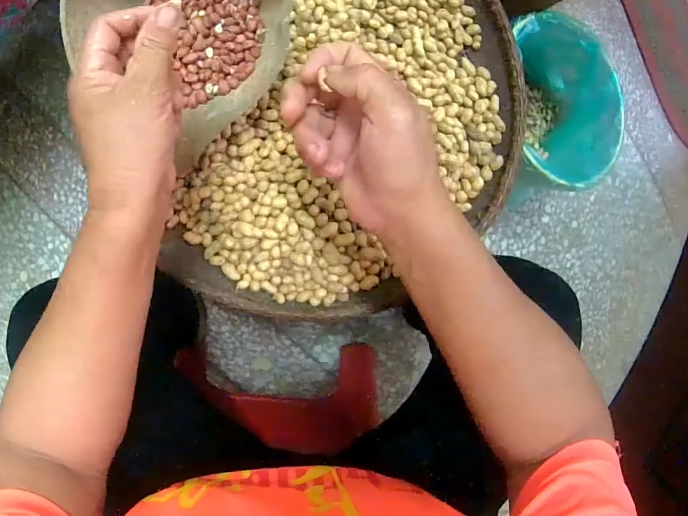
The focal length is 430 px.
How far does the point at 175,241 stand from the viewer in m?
0.431

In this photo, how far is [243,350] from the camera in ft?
2.501

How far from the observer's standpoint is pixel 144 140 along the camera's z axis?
0.212 meters

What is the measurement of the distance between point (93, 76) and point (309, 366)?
66.7cm

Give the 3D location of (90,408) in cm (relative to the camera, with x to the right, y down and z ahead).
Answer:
(-15.8, 10.2, 23.1)

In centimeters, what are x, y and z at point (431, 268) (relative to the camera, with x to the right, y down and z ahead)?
(5.6, 0.7, 26.7)

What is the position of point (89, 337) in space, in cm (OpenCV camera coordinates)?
(-15.1, 5.1, 22.4)

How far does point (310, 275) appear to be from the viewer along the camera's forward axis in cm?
44.7

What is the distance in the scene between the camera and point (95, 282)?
0.723 ft

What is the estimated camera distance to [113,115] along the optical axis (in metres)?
0.202

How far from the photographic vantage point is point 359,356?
75.8cm

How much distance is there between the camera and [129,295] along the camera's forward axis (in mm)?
241

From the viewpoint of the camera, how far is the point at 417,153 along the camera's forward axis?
0.783 ft
